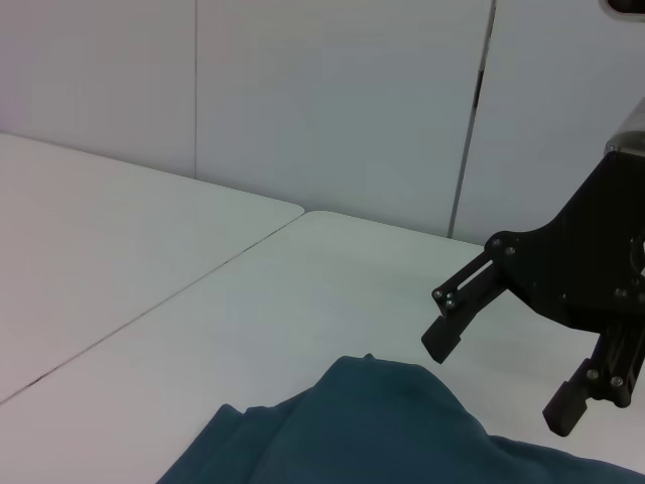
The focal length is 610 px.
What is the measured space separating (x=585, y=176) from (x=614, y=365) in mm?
442

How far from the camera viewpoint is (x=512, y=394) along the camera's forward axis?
482 millimetres

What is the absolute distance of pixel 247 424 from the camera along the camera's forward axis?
41.3 cm

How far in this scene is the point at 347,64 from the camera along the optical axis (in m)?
0.77

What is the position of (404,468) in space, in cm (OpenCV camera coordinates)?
(5.6, 13.9, 38.6)

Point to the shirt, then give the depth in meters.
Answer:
(402, 434), 0.412 meters

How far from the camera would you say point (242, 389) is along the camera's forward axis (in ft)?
1.49

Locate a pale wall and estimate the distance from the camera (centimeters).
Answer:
[333,92], 79.1 centimeters

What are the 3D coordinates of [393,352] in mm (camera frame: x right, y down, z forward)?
(66, 90, 522)

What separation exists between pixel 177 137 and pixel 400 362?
56.0 centimetres

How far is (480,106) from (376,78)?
13.1 cm

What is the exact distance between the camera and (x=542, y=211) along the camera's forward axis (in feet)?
2.43

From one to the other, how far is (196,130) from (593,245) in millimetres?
670

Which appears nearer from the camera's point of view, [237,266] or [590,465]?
[590,465]

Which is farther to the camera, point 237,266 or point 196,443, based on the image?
point 237,266

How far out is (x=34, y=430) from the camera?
0.40 meters

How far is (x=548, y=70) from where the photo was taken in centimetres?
68.3

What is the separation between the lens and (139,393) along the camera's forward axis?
439mm

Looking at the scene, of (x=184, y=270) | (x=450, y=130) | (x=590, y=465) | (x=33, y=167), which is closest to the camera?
(x=590, y=465)
